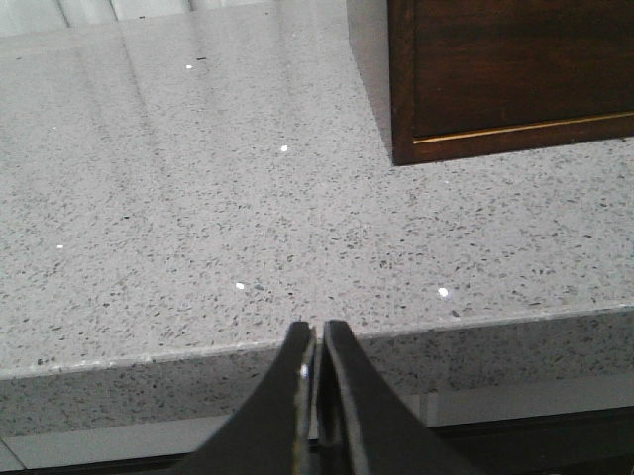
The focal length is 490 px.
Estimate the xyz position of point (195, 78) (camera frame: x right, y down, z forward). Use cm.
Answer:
(-11.6, -13.3, 46.8)

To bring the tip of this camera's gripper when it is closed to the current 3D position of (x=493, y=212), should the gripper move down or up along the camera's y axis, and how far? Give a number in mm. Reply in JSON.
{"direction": "up", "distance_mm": 36}

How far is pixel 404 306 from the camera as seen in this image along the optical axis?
0.19 meters

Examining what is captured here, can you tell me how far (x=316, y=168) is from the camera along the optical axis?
291 mm

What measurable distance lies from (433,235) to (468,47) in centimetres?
9.8

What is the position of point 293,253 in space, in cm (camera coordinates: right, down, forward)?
(-1.1, 1.7, 22.6)

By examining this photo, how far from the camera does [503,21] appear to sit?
0.779 ft

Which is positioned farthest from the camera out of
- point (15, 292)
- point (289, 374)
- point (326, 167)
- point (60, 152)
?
point (60, 152)

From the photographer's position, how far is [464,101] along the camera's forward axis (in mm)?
263

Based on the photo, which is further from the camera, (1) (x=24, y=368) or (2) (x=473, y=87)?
(2) (x=473, y=87)

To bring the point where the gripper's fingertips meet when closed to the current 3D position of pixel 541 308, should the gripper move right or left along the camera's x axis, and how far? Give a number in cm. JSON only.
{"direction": "right", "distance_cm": 8.2}

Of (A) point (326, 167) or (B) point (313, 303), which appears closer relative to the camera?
(B) point (313, 303)

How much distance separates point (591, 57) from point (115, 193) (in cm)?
27.3

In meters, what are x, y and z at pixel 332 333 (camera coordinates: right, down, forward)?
(0.003, 0.025, 0.104)

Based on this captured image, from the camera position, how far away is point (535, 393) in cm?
19.5

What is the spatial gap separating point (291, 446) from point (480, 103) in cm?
23.6

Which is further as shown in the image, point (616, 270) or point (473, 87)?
point (473, 87)

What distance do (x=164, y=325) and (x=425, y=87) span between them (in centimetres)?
17.5

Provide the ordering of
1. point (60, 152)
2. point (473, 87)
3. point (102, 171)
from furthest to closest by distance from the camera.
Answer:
point (60, 152), point (102, 171), point (473, 87)

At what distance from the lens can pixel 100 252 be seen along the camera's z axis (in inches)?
9.80

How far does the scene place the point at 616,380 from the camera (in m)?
0.19

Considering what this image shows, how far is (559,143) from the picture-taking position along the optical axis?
272 mm

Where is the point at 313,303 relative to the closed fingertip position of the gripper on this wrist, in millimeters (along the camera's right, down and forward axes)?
(-1, 2, 82)

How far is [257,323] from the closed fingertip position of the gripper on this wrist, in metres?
0.08

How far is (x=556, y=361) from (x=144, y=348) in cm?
15.8

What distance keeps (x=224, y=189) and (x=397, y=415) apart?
22.5 cm

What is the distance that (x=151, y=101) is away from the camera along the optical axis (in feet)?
1.41
